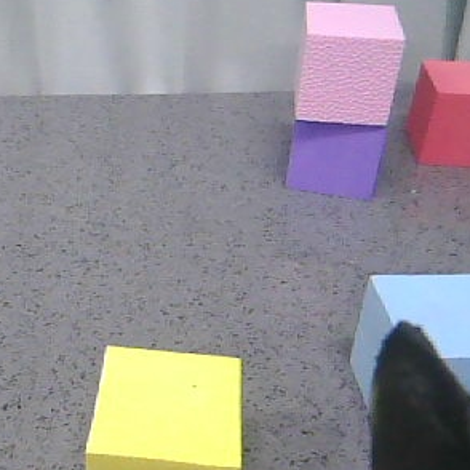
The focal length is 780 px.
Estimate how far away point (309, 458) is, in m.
0.377
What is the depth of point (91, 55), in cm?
68.8
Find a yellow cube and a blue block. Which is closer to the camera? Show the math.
Yellow cube: at (165, 434), depth ~ 30.9 cm
Blue block: at (467, 322), depth ~ 36.6 cm
Comparison: 30.9 < 36.6
Closer: yellow cube
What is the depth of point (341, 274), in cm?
49.2
